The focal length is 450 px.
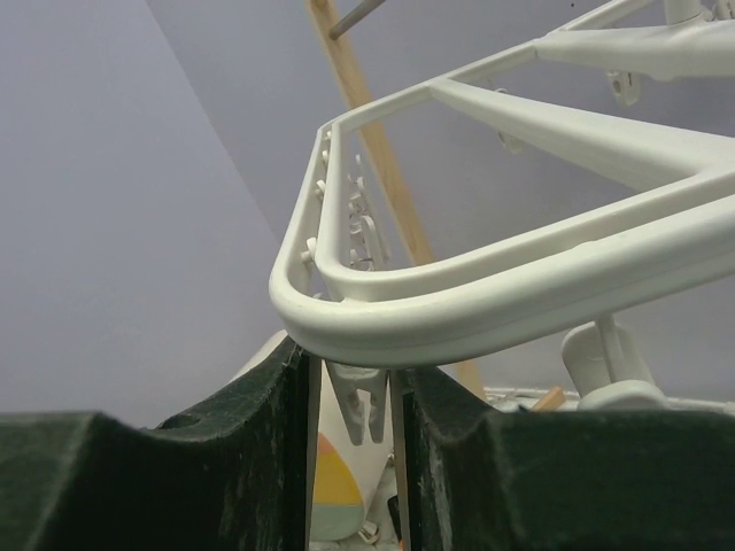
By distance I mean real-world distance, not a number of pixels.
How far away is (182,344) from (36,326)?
18.7cm

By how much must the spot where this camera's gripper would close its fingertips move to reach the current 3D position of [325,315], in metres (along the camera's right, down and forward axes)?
(-0.003, -0.012, -0.057)

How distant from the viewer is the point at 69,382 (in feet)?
1.847

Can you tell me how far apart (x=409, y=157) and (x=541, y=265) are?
1.761 feet

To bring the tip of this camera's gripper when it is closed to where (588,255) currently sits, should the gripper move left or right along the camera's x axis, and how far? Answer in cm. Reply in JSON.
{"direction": "right", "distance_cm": 4.6}

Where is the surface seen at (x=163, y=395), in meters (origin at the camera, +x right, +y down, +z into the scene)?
(-0.301, 0.169, 0.648)

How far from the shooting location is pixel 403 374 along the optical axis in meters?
0.100

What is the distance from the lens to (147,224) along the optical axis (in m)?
0.660

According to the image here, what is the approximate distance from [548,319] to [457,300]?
1.8cm

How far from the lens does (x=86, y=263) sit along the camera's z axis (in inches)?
23.35

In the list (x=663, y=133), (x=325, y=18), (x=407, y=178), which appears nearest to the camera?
(x=663, y=133)

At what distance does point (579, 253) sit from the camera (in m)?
0.085

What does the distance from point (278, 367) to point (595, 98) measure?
1.520 feet

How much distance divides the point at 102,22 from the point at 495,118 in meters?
0.683

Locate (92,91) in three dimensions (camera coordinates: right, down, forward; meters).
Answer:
(-0.389, -0.262, 0.620)

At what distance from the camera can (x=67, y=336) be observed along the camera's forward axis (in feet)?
1.860

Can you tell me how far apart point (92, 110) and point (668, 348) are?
825 millimetres

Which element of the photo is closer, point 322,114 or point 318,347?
point 318,347

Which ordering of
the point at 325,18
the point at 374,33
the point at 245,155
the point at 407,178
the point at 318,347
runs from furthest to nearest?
the point at 245,155
the point at 407,178
the point at 374,33
the point at 325,18
the point at 318,347

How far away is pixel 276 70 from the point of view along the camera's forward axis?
64.2cm

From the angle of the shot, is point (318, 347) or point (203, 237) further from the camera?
point (203, 237)

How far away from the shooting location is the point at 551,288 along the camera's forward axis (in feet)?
0.271

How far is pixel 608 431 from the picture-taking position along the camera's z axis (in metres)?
0.032

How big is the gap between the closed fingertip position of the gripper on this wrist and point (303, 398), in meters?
0.046

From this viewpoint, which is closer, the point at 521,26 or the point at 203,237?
the point at 521,26

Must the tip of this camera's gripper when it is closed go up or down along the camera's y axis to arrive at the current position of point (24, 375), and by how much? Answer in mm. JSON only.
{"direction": "down", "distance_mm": 96}

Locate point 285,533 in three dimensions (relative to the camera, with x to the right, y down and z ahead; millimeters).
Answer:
(-16, 48, 85)
